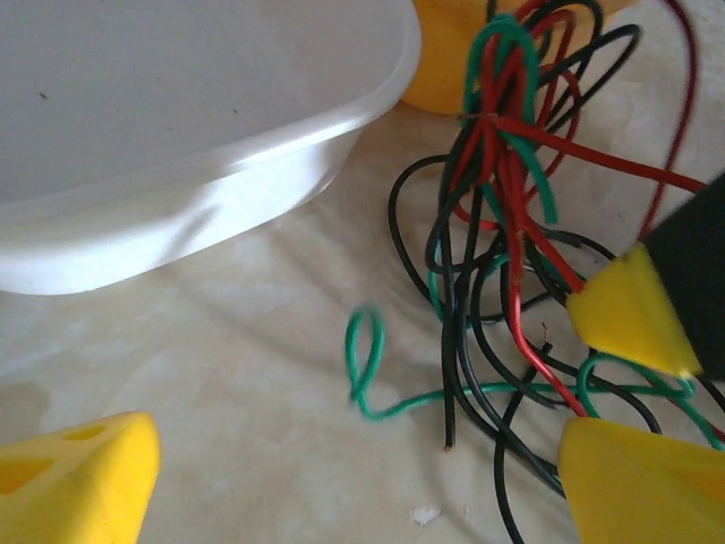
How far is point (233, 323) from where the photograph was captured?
15.0cm

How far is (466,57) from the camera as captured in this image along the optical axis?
176 mm

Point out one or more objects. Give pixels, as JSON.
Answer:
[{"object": "cables", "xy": [499, 170]}]

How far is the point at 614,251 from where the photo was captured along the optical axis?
0.707 ft

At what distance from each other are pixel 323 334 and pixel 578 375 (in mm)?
101

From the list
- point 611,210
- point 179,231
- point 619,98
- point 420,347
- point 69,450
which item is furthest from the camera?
point 619,98

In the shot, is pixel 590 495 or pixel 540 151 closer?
pixel 590 495

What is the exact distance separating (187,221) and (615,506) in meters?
0.114

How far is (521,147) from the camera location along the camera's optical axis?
0.123 m

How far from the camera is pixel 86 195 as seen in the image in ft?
0.282

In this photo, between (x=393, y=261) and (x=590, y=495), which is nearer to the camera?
(x=590, y=495)

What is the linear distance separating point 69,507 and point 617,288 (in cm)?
12.4

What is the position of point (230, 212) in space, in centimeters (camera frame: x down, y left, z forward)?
(-1.9, 3.7, 13.2)

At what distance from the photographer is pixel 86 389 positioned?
0.130 metres

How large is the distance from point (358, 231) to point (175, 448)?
10.0cm

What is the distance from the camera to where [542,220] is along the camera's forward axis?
0.687 feet

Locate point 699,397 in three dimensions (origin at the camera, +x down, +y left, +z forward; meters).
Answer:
(0.053, -0.151, 0.193)

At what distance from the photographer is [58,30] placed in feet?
0.570
